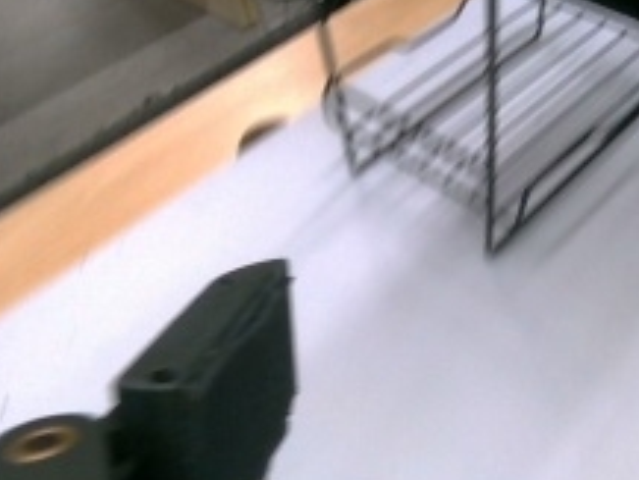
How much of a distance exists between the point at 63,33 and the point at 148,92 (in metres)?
0.390

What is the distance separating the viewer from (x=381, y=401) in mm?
296

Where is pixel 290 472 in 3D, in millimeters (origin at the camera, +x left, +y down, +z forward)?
(12, 102, 282)

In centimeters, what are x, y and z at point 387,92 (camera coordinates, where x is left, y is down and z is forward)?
(-4.8, -10.3, 44.8)

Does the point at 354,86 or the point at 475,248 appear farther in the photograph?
the point at 354,86

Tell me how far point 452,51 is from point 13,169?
4.069 ft

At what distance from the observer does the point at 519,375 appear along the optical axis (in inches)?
11.44

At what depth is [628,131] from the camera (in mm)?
388

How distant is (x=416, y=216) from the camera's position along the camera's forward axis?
370 millimetres

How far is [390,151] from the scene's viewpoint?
1.346 feet

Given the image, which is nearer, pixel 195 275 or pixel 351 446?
pixel 351 446

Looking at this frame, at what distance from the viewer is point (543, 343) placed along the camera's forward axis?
0.300 metres

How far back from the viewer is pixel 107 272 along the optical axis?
14.97 inches

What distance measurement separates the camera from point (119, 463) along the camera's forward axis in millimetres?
71

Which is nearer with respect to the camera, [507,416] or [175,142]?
[507,416]

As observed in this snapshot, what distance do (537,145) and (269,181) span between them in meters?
0.170

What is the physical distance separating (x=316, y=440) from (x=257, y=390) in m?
0.216
